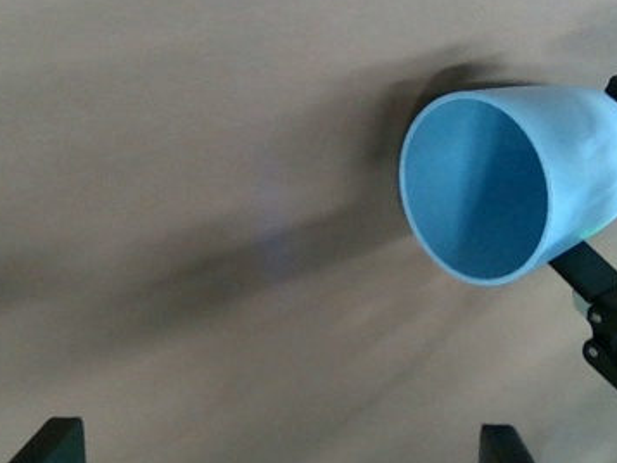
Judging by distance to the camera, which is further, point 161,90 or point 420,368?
point 420,368

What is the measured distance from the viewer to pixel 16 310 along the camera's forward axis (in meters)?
0.236

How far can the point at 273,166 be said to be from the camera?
25.9 centimetres

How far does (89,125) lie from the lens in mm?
213

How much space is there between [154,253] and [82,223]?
0.032 meters

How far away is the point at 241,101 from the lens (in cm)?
23.6

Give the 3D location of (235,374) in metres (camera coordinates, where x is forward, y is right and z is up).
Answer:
(0.312, -0.033, -0.065)

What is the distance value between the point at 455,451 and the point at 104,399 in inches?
11.20

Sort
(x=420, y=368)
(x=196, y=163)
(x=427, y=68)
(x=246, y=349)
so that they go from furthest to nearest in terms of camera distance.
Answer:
(x=420, y=368) → (x=246, y=349) → (x=427, y=68) → (x=196, y=163)

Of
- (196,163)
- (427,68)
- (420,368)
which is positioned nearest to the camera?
(196,163)

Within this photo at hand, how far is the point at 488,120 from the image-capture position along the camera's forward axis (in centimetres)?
28.7

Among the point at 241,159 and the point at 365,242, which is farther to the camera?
the point at 365,242

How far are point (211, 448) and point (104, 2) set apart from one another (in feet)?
0.728

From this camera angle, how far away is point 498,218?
298mm

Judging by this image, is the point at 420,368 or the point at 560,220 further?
the point at 420,368

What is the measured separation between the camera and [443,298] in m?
0.365

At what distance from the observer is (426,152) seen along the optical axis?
0.284 meters

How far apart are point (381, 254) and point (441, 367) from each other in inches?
4.66

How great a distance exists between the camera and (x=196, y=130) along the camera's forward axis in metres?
0.233

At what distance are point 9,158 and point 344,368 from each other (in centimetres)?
20.7

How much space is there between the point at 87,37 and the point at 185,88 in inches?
1.44

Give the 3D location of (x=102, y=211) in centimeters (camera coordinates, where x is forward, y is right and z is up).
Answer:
(23.2, -7.1, 0.7)

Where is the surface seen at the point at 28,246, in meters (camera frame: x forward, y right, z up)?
(0.225, -0.093, -0.005)
